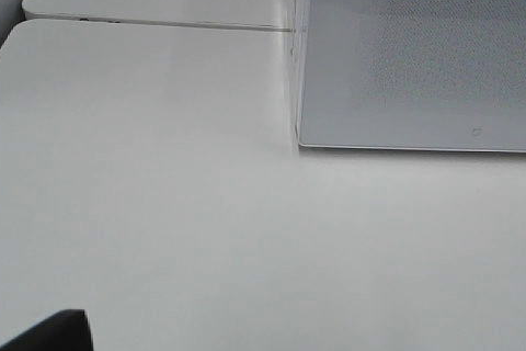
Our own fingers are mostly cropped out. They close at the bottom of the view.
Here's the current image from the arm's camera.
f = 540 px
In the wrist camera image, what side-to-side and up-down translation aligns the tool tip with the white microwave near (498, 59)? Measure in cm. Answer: 16.3 centimetres to the right / 2.4 centimetres up
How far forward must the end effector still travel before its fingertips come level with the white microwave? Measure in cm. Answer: 37.7 centimetres
